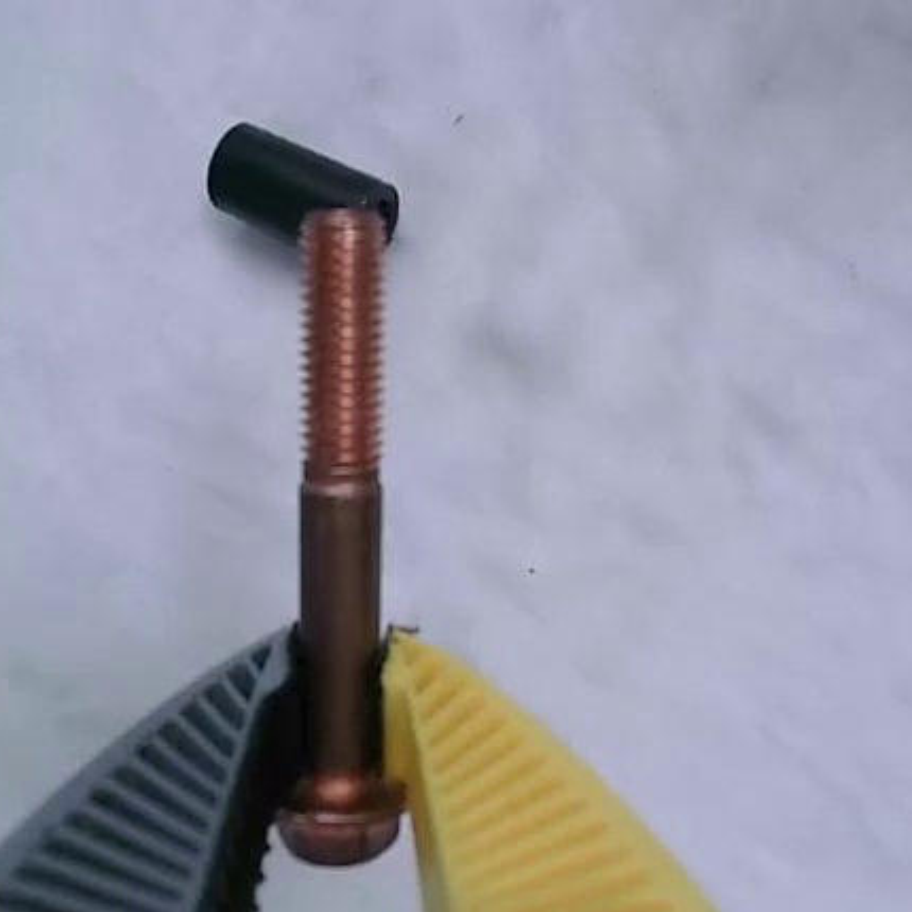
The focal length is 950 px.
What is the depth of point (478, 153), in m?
0.189
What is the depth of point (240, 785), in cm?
9.9
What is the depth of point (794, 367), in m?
0.171
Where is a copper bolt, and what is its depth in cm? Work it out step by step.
Location: (342, 817)
Endpoints: (338, 865), (364, 210)
Size in pixels = √((364 − 338)² + (865 − 210)²) = 656 px
Real size ≈ 8.0 cm
Depth = focal length × real size / size in pixels = 950 × 8.0 / 656 = 11.6 cm
